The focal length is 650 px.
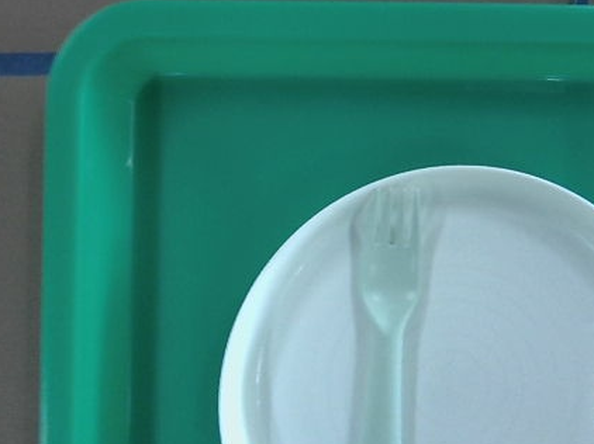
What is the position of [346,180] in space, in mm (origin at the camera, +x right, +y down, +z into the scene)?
(21, -18, 275)

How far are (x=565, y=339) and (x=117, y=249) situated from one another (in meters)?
0.188

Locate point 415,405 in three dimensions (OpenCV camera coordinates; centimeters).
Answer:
(4.9, 7.6, 27.1)

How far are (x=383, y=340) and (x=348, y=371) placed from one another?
19 millimetres

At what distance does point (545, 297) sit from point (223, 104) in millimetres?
157

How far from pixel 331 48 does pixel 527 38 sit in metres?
0.073

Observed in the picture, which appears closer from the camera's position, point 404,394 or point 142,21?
point 142,21

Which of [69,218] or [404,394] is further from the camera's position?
[404,394]

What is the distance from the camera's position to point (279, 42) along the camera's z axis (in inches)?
9.61

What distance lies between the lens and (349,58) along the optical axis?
25.4 centimetres

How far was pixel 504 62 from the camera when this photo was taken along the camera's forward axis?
252 millimetres

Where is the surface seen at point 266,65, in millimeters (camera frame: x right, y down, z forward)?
(-12, -64, 265)

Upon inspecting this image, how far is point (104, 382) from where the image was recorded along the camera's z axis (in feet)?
0.886

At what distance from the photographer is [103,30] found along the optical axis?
0.805ft

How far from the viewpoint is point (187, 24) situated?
0.243 meters

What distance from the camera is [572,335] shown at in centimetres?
26.6

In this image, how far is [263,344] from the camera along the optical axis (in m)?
0.268

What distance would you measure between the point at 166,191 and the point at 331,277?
78mm

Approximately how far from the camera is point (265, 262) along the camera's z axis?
0.279 metres

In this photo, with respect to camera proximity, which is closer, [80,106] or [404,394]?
[80,106]

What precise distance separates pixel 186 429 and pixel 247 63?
0.156 meters
